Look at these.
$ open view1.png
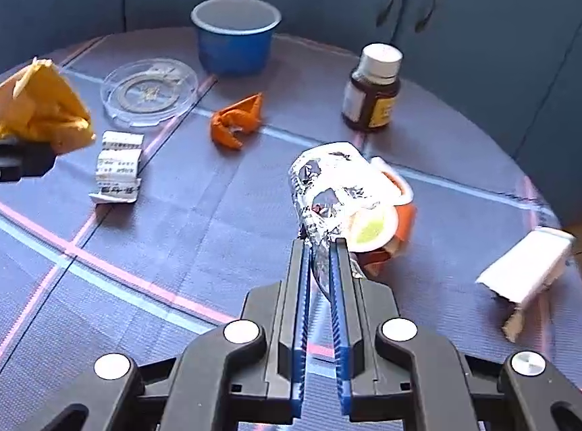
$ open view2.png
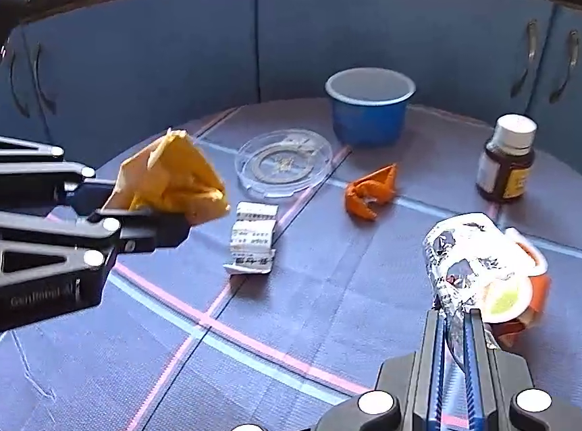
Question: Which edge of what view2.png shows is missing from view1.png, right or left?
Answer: Left

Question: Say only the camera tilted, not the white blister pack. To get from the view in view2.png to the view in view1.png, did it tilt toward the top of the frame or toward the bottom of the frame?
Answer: Toward the bottom of the frame

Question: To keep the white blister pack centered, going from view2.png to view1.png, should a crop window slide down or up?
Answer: Up

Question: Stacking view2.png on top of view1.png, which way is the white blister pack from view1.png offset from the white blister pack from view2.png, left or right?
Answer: Left

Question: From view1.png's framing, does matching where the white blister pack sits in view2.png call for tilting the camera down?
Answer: No

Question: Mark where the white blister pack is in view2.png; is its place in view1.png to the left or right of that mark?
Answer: Left

